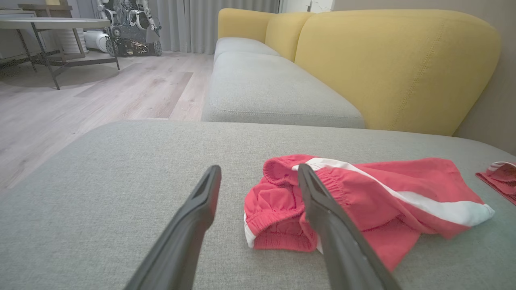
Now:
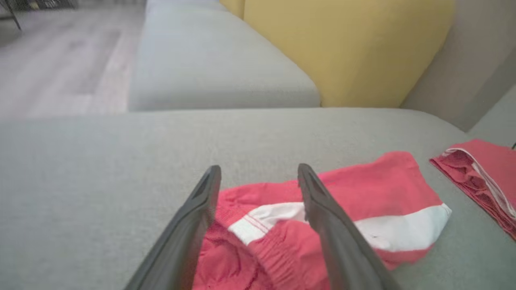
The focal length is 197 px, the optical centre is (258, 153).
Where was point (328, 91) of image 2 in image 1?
[373, 119]
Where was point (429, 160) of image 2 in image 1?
[476, 174]
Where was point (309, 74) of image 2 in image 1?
[355, 105]
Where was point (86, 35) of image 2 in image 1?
[165, 75]
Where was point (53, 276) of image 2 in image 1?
[166, 201]
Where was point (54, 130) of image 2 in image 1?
[161, 125]
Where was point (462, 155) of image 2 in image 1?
[512, 170]
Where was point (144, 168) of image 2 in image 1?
[223, 151]
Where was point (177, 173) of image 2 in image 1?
[246, 156]
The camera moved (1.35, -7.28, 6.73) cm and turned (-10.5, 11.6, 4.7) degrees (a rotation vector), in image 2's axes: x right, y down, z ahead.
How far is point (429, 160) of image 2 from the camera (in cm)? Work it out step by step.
Same point in image 1: (476, 174)
Lens distortion: too large to triangulate
Depth ≈ 34.3 cm
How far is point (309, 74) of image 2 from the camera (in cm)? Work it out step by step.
Same point in image 1: (355, 105)
Lens distortion: small
With the camera's turn undone = (355, 105) rotated by (10.5, -11.6, -4.7) degrees = (308, 63)
Disparity in y = 63 - 74 = -11 px
Pixels from centre = 63 - 153 = -90 px
Depth = (focal length * move down - pixels from centre * move ahead) / disparity = (197 * (-7.28) - (-90) * 6.73) / (-11) = (-1434.16 - (-605.7)) / (-11) = -828.46 / (-11) = 75.3 cm
